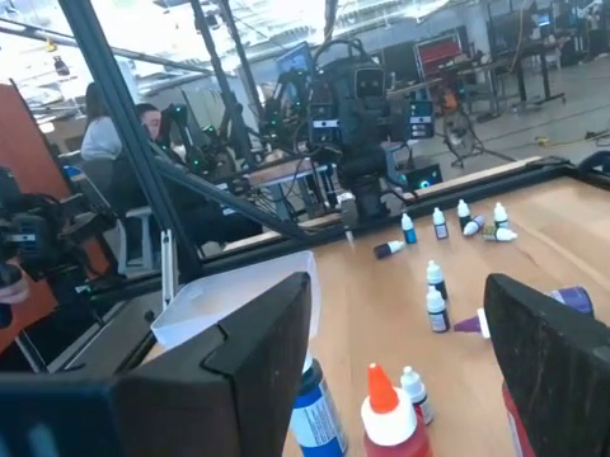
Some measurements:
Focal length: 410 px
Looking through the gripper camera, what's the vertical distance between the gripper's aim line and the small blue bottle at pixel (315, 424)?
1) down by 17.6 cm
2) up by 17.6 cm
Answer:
1
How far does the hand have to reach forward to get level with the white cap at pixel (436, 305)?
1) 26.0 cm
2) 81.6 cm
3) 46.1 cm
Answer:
1
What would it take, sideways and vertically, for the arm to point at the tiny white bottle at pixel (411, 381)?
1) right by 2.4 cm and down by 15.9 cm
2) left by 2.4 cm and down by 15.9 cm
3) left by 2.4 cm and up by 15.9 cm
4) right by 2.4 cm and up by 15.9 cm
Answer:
1
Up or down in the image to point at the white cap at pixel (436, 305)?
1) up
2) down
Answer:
2
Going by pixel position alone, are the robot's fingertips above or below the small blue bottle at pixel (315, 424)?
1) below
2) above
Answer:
2
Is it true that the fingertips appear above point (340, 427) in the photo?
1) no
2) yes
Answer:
2
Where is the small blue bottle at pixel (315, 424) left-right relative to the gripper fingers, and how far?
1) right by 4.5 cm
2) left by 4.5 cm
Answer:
2
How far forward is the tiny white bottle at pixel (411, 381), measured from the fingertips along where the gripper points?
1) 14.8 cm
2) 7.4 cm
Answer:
1
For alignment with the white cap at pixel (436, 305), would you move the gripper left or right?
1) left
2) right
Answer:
2
